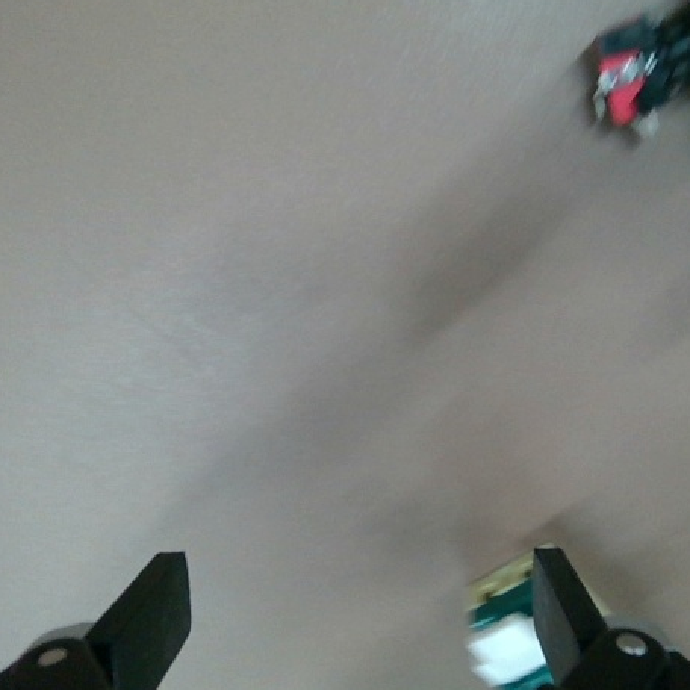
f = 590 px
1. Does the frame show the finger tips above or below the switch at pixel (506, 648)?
above
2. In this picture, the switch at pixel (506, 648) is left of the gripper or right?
right
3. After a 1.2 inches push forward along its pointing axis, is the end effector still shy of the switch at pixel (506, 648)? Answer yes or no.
yes
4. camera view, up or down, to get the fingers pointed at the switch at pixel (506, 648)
down
